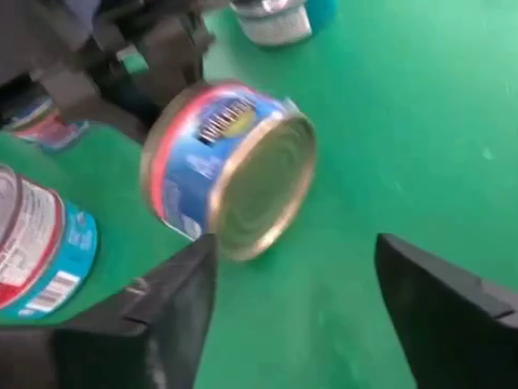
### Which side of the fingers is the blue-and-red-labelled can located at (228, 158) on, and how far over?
27 millimetres left

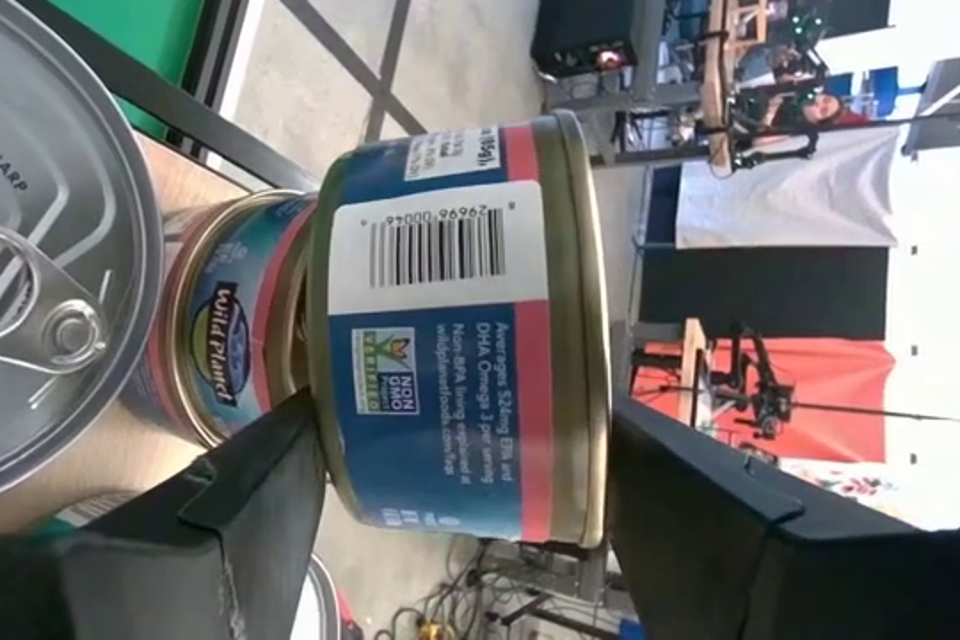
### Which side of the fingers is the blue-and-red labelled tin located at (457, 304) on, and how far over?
4 millimetres left

